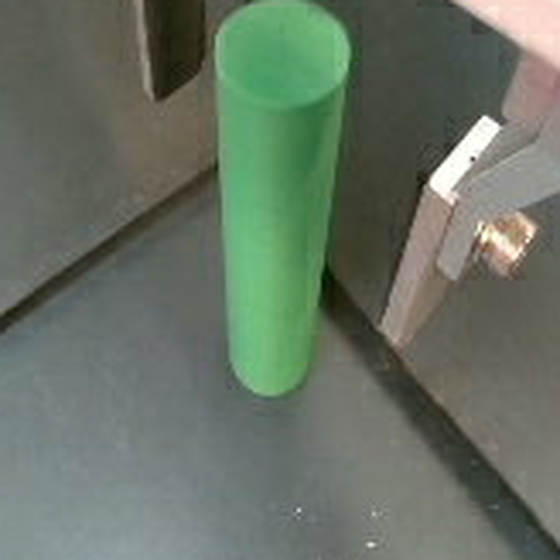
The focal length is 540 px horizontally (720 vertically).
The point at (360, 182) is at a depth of 20.6 cm.
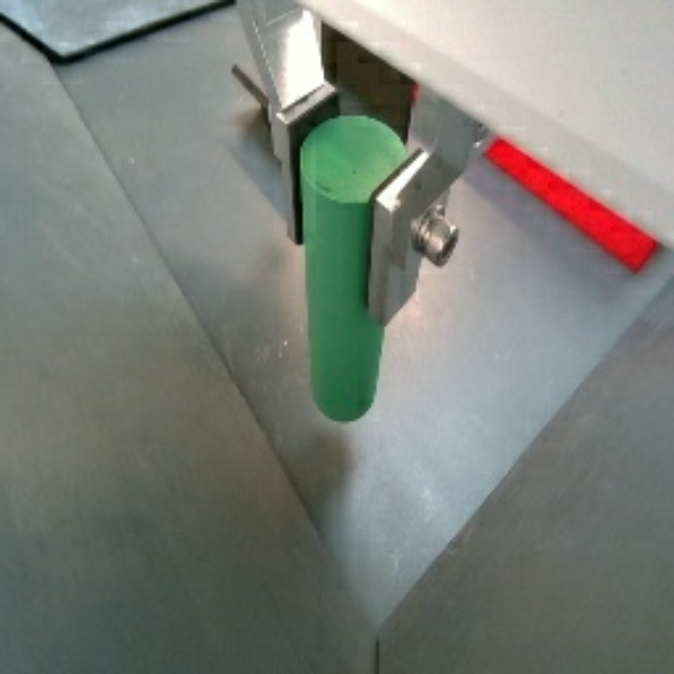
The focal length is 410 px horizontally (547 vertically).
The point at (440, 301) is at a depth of 28.4 cm.
